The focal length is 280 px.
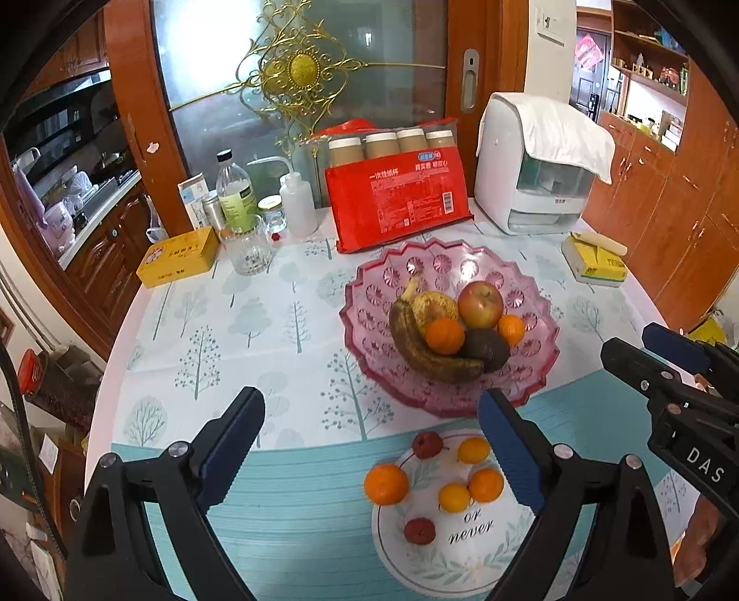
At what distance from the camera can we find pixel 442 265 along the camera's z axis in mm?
420

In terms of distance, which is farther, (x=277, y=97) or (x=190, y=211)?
(x=190, y=211)

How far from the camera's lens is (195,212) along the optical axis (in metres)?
0.533

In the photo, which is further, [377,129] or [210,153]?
[210,153]

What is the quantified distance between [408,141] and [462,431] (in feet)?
1.554

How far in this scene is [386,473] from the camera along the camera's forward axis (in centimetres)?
24.7

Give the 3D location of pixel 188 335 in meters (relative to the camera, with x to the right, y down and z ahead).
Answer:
(-0.297, 0.037, 0.403)

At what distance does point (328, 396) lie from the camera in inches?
13.31

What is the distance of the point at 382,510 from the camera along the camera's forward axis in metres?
0.249

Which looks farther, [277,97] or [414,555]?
[277,97]

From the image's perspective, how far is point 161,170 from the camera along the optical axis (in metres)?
0.466

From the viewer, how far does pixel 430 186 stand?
1.562 feet

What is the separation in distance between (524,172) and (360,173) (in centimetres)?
29.9

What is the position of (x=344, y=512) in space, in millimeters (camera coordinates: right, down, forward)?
(-24, 212, 248)

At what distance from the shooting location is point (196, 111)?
0.408m

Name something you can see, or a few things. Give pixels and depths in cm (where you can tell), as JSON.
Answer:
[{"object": "table", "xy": [258, 323], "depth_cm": 41.4}, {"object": "white plate", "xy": [461, 551]}]

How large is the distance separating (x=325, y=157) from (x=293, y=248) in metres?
0.189

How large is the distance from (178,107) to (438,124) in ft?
1.810
